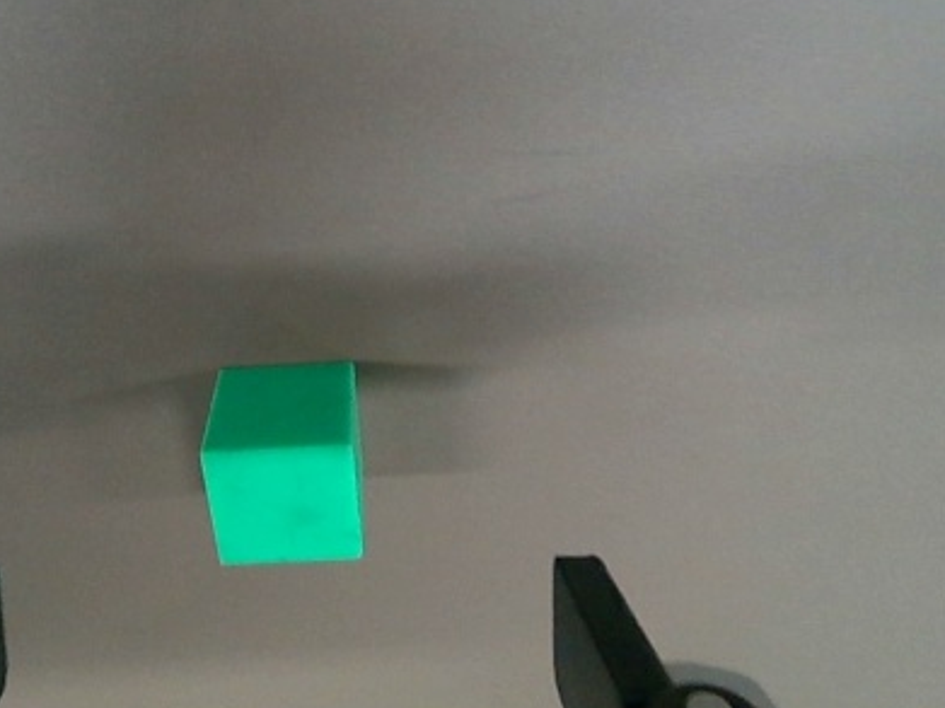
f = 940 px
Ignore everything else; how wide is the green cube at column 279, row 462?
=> about 3.7 cm
